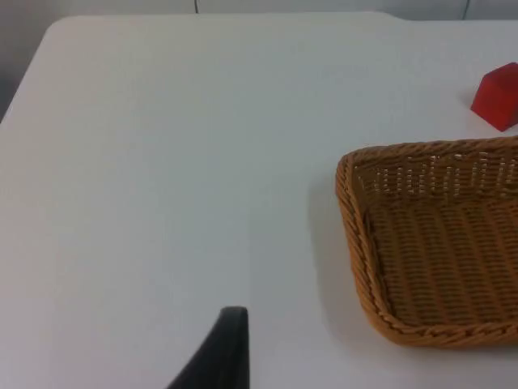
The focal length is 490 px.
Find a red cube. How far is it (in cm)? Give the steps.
Pixel: (498, 96)
Opposite edges: (494, 70), (494, 127)
Size in the image = 127 - 70 = 57 px
Real size ≈ 6.4 cm
Distance from the camera = focal length · real size / size in the image = 490 · 6.4 / 57 = 55.0 cm
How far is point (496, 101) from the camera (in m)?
0.56
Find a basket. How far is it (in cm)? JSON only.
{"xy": [356, 242], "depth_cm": 39.9}
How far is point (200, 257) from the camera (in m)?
0.47
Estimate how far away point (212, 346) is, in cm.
9.5
